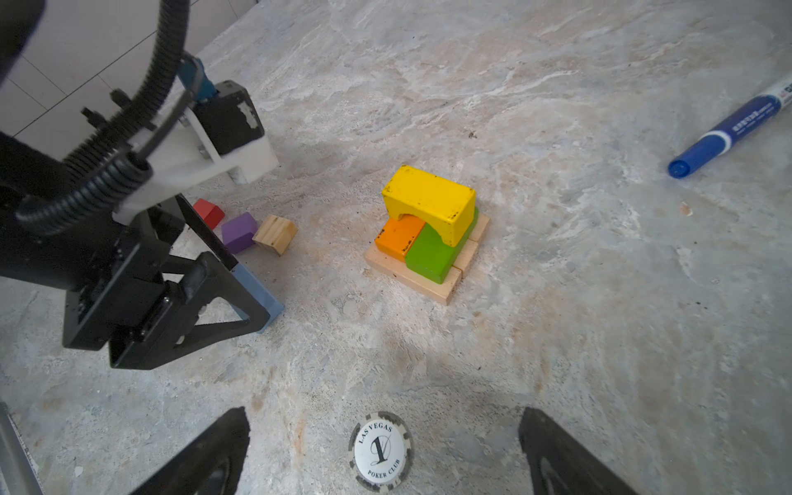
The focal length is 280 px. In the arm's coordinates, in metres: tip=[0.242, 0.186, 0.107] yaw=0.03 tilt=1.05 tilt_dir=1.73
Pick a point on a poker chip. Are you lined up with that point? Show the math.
Poker chip: pixel (383, 452)
Going straight down, the gripper lands at: (411, 438)
Gap right in the picture ≈ -0.018 m
Gap up in the picture ≈ -0.006 m
Picture right, in the arm's axes = (cos(yaw), sin(yaw)) = (cos(0.03), sin(0.03)) = (1.000, 0.030)
Picture up, in the arm's axes = (-sin(yaw), cos(yaw)) = (-0.030, 1.000)
Move = gap right × picture right + gap up × picture up = -0.018 × (1.000, 0.030) + (-0.006) × (-0.030, 1.000) = (-0.018, -0.007) m
Target = tip + move = (0.242, 0.186) + (-0.018, -0.007) = (0.224, 0.179) m
Distance to move = √((-0.018)² + (-0.007)²) = 0.019 m
Lined up (within 0.02 m)? 0.019 < 0.02, so yes
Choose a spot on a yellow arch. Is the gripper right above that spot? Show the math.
Yellow arch: pixel (428, 203)
Going straight down, the gripper lands at: (411, 438)
Gap right in the picture ≈ 0.026 m
Gap up in the picture ≈ 0.123 m
Picture right, in the arm's axes = (cos(yaw), sin(yaw)) = (cos(0.03), sin(0.03)) = (1.000, 0.030)
Picture up, in the arm's axes = (-sin(yaw), cos(yaw)) = (-0.030, 1.000)
Move = gap right × picture right + gap up × picture up = 0.026 × (1.000, 0.030) + 0.123 × (-0.030, 1.000) = (0.022, 0.124) m
Target = tip + move = (0.242, 0.186) + (0.022, 0.124) = (0.264, 0.310) m
Distance to move = √(0.022² + 0.124²) = 0.126 m
Lined up (within 0.02 m)? 0.126 ≥ 0.02, so no
